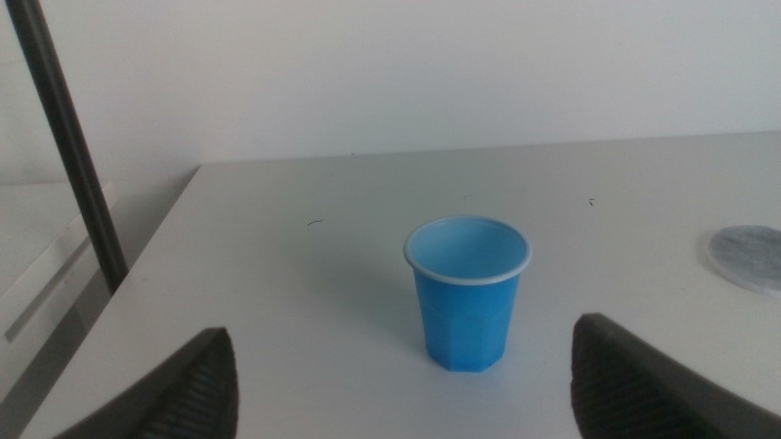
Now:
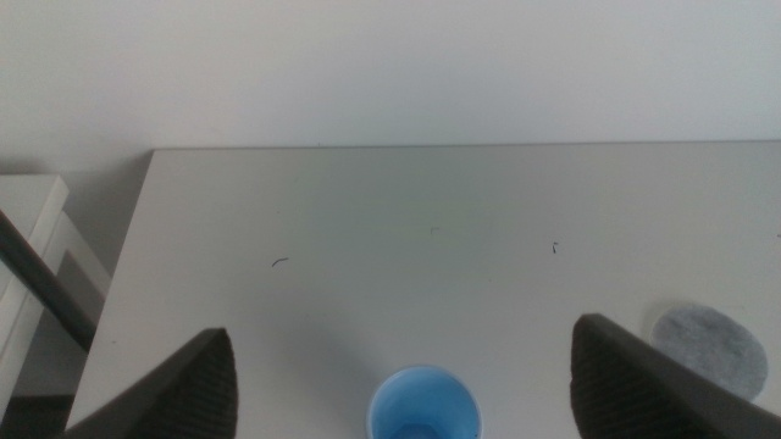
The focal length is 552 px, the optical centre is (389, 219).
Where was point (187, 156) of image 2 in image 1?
[230, 170]
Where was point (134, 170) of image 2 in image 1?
[180, 184]
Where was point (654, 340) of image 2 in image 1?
[712, 252]
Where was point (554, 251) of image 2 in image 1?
[591, 205]
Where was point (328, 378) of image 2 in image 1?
[363, 295]
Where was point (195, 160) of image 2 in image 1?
[238, 171]
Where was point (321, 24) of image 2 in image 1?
[353, 21]
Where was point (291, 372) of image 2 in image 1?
[324, 293]
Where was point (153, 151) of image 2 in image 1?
[199, 167]
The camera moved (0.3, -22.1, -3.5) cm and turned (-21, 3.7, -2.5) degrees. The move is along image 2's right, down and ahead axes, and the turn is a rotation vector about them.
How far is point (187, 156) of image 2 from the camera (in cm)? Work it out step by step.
In image 1: (230, 170)
Lens distortion: small
With the camera's turn undone = (230, 170) rotated by (21, -3.7, 2.5) degrees = (177, -64)
Parallax in y = -64 - 156 = -220 px
Pixels from centre = -64 - 219 = -283 px
Depth = (focal length * move down - pixels from centre * move ahead) / parallax = (552 * (-22.1) - (-283) * (-3.5)) / (-220) = (-12199.2 - 990.5) / (-220) = -13189.7 / (-220) = 60.0 cm
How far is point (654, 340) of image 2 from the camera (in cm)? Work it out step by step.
In image 1: (712, 252)
Lens distortion: small
With the camera's turn undone = (712, 252) rotated by (21, -3.7, 2.5) degrees = (680, 60)
Parallax in y = 60 - 340 = -280 px
Pixels from centre = 60 - 219 = -159 px
Depth = (focal length * move down - pixels from centre * move ahead) / parallax = (552 * (-22.1) - (-159) * (-3.5)) / (-280) = (-12199.2 - 556.5) / (-280) = -12755.7 / (-280) = 45.6 cm
